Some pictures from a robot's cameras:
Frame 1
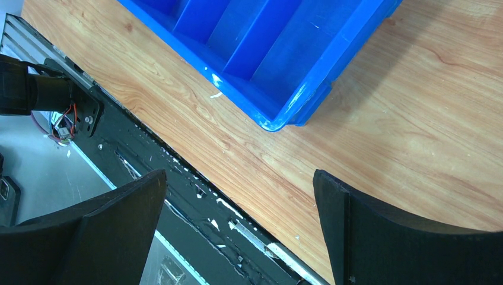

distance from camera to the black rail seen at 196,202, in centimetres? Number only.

36.2

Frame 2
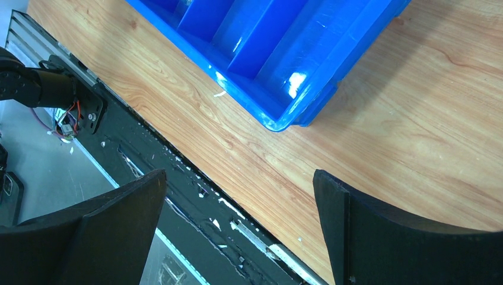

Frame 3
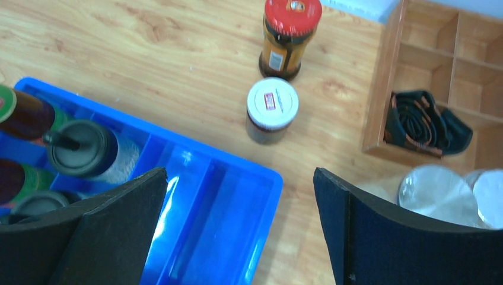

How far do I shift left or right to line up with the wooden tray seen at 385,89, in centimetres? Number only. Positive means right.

20.3

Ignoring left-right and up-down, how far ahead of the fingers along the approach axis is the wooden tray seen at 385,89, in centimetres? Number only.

21.3

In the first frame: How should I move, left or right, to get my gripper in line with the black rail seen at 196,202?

left

